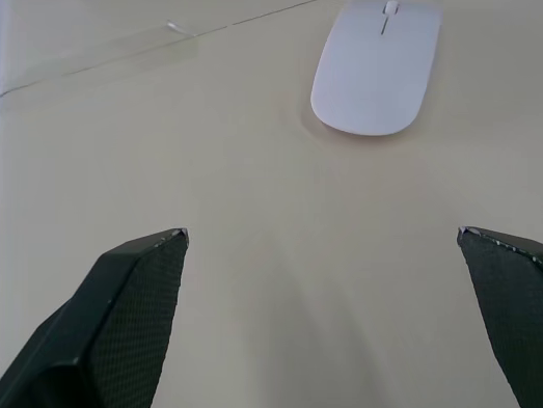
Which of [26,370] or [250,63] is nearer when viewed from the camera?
[26,370]

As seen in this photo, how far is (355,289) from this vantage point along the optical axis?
16.9cm

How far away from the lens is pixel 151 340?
0.076 meters

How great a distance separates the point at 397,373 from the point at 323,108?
0.150m

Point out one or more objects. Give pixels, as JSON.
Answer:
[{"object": "mouse", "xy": [377, 64]}]

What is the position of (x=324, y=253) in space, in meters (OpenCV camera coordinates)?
(0.024, 0.022, 0.182)

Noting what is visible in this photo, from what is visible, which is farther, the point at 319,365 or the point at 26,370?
the point at 319,365

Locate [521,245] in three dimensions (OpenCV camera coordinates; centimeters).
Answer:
(5.0, 0.8, 7.8)

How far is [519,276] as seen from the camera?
7.3 cm

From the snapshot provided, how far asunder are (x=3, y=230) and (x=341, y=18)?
0.822 feet

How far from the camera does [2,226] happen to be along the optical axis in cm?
23.4

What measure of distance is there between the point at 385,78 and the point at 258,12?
130 millimetres

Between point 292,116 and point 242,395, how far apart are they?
6.05 inches

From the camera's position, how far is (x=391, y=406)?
0.135 metres

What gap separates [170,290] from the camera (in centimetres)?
9.1

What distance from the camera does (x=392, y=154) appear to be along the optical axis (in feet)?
0.678

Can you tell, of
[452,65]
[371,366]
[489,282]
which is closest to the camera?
[489,282]

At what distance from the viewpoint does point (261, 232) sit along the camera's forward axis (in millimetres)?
195
